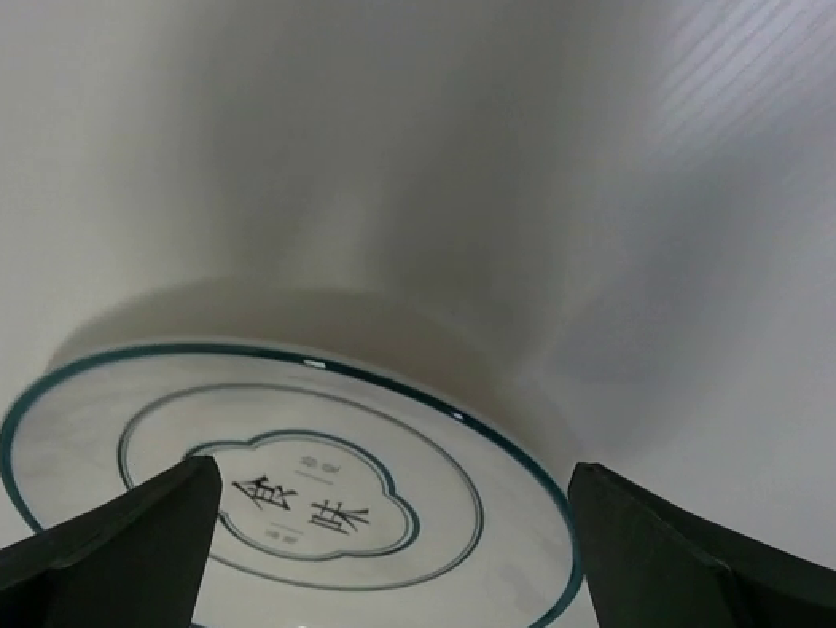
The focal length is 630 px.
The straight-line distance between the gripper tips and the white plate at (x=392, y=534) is 3.8 inches.
